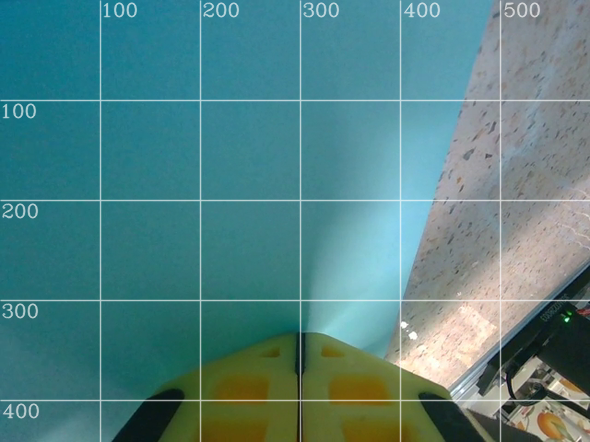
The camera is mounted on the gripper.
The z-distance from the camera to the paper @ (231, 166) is 55 millimetres.
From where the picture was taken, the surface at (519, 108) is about 99 millimetres away.
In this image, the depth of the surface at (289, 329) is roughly 89 millimetres.
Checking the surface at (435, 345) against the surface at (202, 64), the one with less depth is the surface at (202, 64).
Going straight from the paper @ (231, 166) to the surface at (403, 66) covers 37 millimetres.
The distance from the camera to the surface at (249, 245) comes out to 66 millimetres.
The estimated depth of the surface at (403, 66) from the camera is 65 millimetres.
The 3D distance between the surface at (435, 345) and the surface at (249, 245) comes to 152 millimetres.
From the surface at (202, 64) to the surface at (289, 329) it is 65 millimetres.
